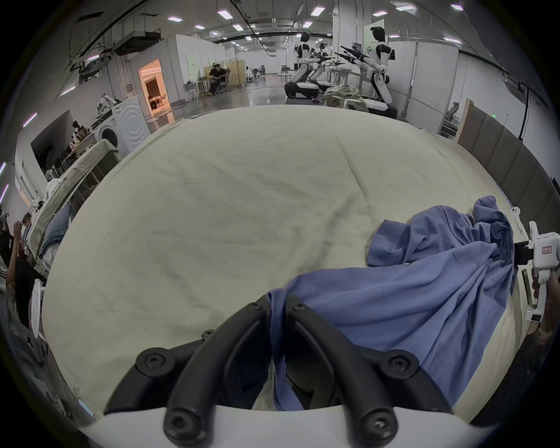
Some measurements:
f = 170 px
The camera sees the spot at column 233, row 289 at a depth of 162 mm.
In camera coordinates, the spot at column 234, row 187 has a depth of 266 mm.
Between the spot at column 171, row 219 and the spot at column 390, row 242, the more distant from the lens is the spot at column 171, row 219.
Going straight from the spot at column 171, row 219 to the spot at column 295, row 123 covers 458 mm.
